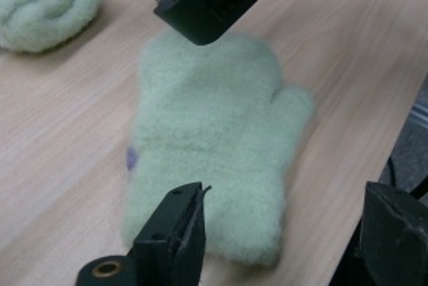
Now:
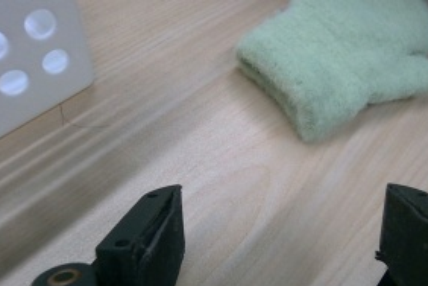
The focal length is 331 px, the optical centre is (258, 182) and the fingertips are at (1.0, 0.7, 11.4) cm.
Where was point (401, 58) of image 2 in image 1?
[270, 113]
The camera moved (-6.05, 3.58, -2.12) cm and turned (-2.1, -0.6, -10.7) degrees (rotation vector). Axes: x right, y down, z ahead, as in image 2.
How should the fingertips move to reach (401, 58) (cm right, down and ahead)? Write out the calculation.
Same point in image 1: (270, 113)
Lens distortion: small
Without the rotation = (270, 113) rotated by (2.1, 0.6, 10.7) degrees = (287, 104)
Disparity in x = 287 − 401 = -114 px
Pixels from centre = 287 − 258 = 29 px
Depth = (focal length × move right − pixels from centre × move ahead) ÷ disparity = (331 × (-6.05) − 29 × (-2.12)) ÷ (-114) = (-2002.55 − (-61.48)) ÷ (-114) = -1941.07 ÷ (-114) = 17.0 cm
Right of the camera = (x − centre x) × depth ÷ focal length = (401 − 258) × 17.0 ÷ 331 = 7.3 cm
Down from the camera = (y − centre y) × depth ÷ focal length = (58 − 182) × 17.0 ÷ 331 = -6.4 cm
Offset = (right, down, depth) − fingertips = (7.3, -6.4, 17.0) − (1.0, 0.7, 11.4) = (6.3, -7.1, 5.6) cm
Between the fingers? no
